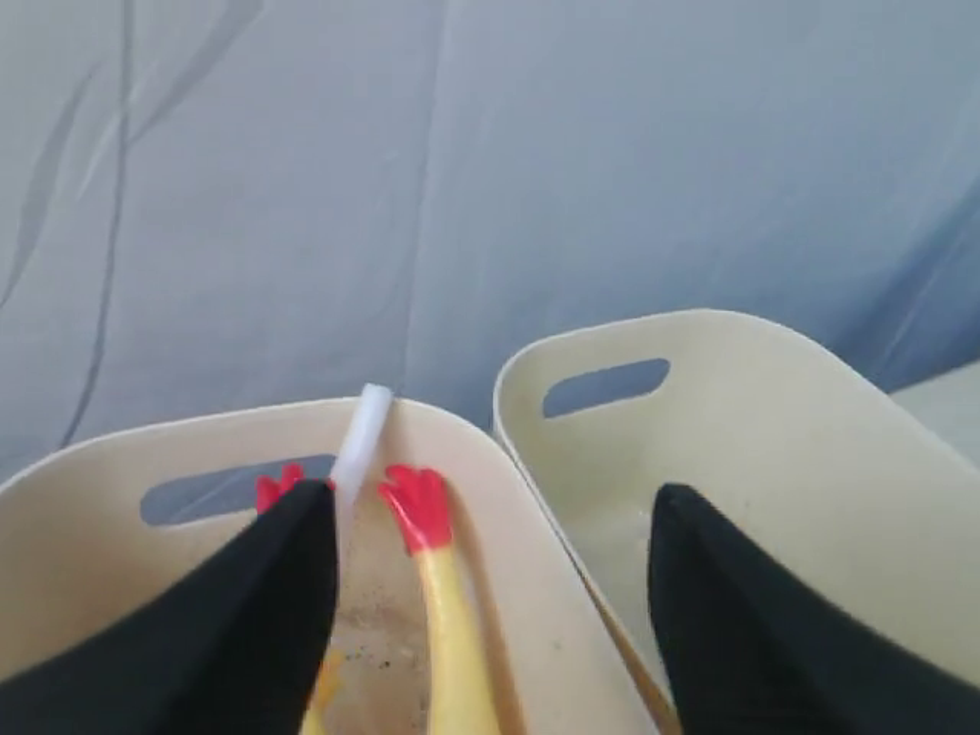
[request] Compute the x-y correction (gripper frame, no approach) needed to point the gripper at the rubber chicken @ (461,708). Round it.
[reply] Move the gripper 1 centimeter to the left and 14 centimeters down.
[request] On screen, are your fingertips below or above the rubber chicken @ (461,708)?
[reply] The fingertips appear above the rubber chicken @ (461,708) in the photo.
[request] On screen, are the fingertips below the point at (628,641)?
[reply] No.
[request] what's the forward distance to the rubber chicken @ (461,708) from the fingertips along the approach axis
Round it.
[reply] It's 10 centimeters.
